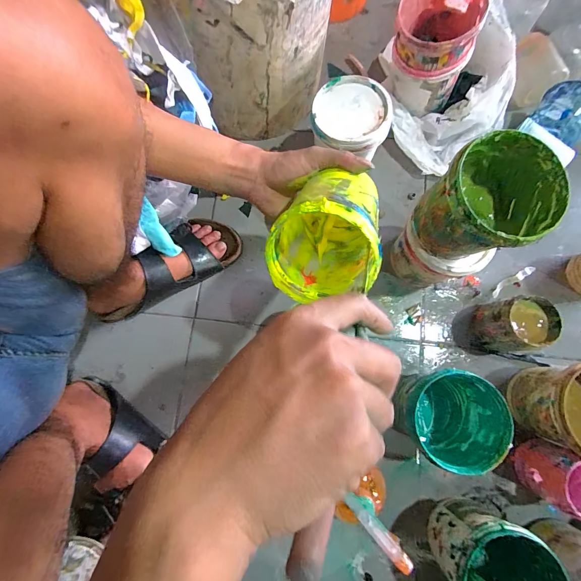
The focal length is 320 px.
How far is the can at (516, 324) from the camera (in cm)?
50.7
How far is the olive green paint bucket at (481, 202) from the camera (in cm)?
39.4
